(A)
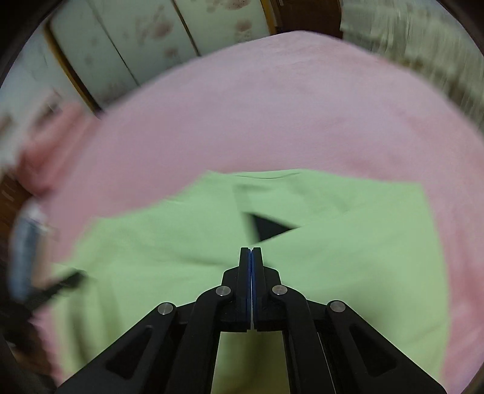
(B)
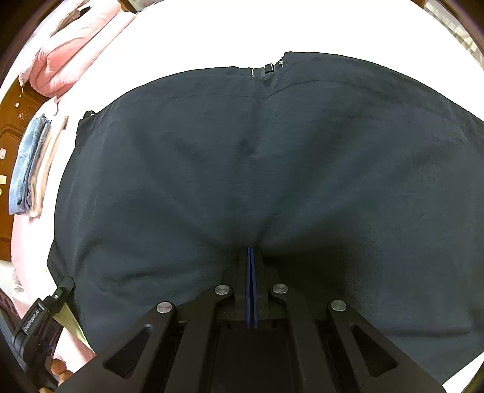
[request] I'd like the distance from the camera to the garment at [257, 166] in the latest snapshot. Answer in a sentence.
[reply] Relative to the camera, the garment at [257, 166] in the latest snapshot sits at a depth of 121 mm.
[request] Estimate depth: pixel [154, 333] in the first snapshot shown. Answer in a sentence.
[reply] The estimated depth of pixel [154, 333] in the first snapshot shown from the camera is 48 mm.
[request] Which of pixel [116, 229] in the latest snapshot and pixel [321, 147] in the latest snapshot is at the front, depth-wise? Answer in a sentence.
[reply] Of pixel [116, 229] in the latest snapshot and pixel [321, 147] in the latest snapshot, nearest the camera position is pixel [321, 147] in the latest snapshot.
